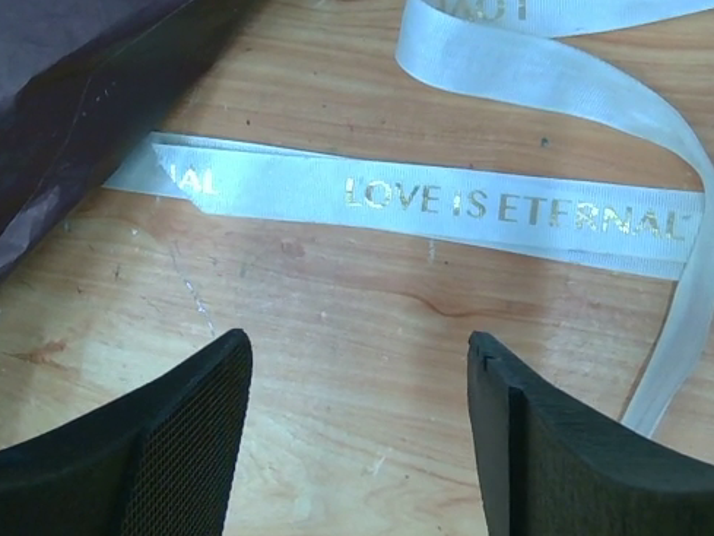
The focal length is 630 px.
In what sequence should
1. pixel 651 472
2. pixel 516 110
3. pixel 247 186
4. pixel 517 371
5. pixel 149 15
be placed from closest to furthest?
pixel 651 472 < pixel 517 371 < pixel 149 15 < pixel 516 110 < pixel 247 186

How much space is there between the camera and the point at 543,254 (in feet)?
0.693

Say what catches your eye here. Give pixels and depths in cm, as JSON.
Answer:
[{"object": "ribbon", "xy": [530, 203], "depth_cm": 21.1}]

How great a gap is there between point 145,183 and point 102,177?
0.77 inches

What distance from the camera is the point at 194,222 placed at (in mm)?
237

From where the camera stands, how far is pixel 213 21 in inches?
7.98

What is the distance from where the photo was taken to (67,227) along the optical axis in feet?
0.815

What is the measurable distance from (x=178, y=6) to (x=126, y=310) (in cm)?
11.6

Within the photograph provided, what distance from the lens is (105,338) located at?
0.812 feet

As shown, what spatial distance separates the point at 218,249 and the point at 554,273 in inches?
4.77

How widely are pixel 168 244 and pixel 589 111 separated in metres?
0.158

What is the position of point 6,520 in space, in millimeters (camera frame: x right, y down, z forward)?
(-30, 21, 54)

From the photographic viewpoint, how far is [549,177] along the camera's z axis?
0.210 meters

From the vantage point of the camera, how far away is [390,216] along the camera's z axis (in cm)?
22.1

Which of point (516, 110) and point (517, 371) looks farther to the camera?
point (516, 110)

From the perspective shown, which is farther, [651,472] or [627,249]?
[627,249]

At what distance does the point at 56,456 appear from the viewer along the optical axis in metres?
0.077

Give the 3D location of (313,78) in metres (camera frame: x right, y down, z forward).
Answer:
(-0.015, -0.068, 0.225)
